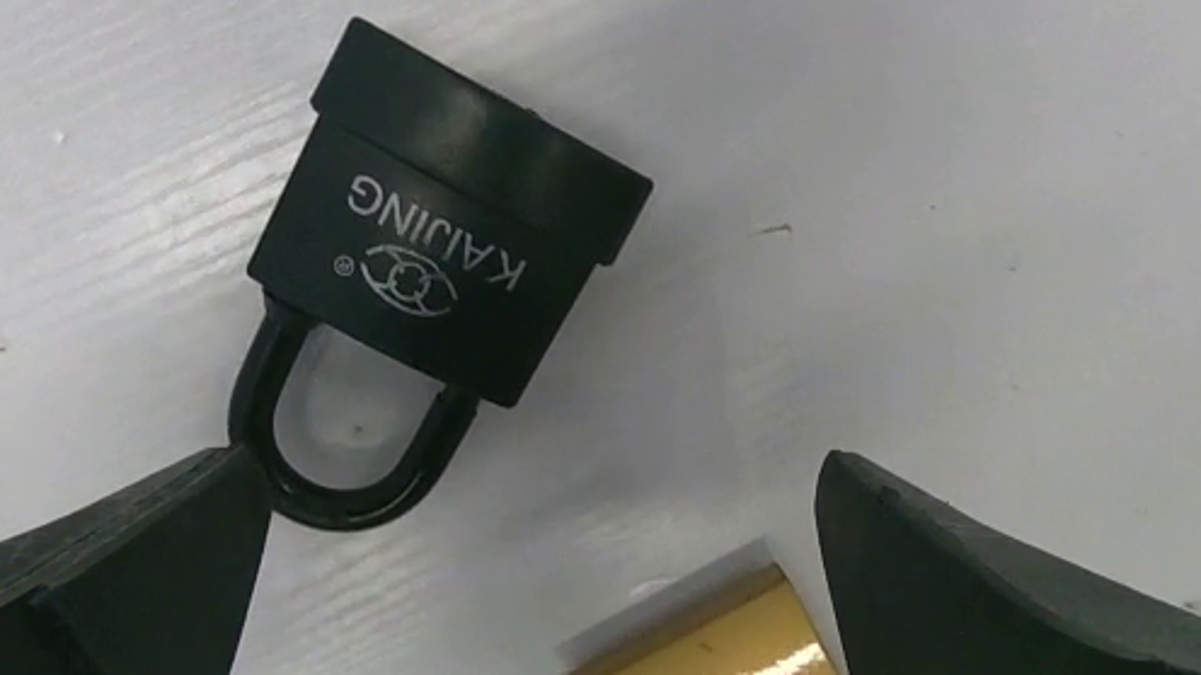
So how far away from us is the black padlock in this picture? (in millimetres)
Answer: 155
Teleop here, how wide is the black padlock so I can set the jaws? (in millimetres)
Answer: 51
